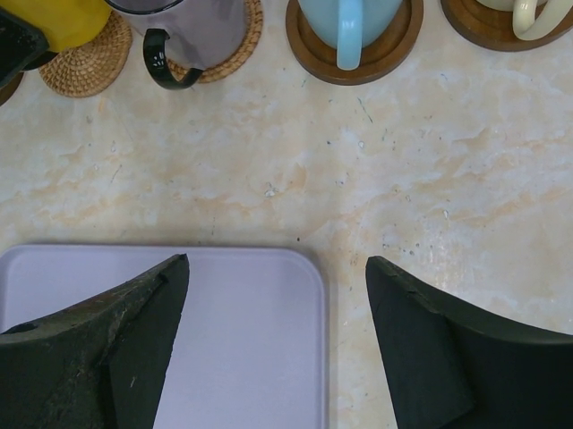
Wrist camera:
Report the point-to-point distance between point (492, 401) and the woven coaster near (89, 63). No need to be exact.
approx. 38 cm
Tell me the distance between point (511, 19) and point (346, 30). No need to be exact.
approx. 16 cm
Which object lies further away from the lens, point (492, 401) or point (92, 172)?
point (92, 172)
